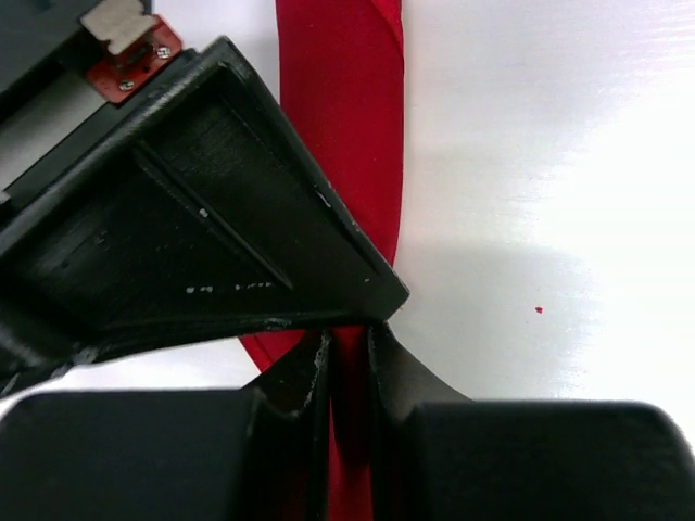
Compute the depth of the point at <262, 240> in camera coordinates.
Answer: I'd estimate 9.9 cm.
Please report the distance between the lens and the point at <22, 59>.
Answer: 6.8 cm or so.
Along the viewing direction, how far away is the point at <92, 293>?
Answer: Its depth is about 8.6 cm.
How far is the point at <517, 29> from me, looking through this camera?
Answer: Roughly 13.2 cm from the viewpoint.
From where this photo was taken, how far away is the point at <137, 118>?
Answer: The depth is 7.8 cm.
